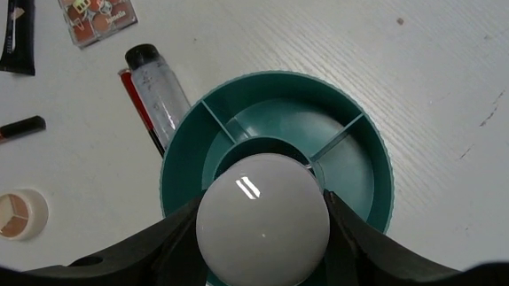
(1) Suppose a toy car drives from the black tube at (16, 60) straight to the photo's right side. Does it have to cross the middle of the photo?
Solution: Yes
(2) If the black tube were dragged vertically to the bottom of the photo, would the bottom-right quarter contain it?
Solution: No
